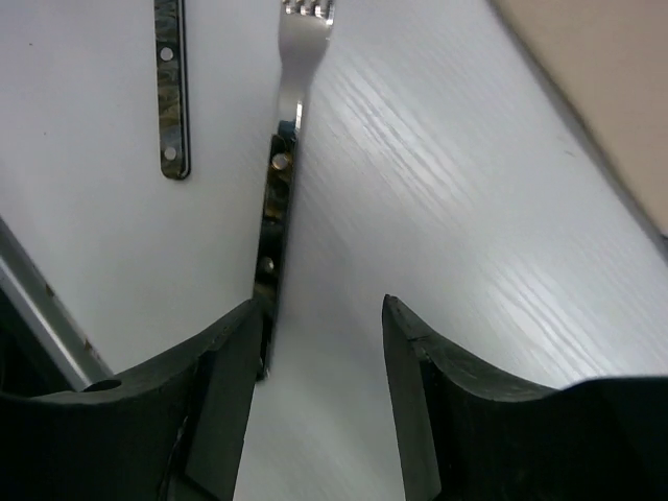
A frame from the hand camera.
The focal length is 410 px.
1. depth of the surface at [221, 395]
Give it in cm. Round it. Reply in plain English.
Measured from the camera, the surface at [221, 395] is 10 cm away.
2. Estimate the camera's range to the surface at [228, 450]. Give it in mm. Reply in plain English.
Seen from the camera, the surface at [228, 450] lies at a depth of 102 mm.
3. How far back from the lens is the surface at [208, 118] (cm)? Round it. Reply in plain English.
The camera is separated from the surface at [208, 118] by 19 cm.
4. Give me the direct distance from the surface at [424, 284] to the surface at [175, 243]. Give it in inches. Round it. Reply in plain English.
From the surface at [424, 284] to the surface at [175, 243] it is 5 in.
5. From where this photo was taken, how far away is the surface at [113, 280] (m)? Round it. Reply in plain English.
The camera is separated from the surface at [113, 280] by 0.20 m.
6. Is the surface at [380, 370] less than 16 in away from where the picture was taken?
yes
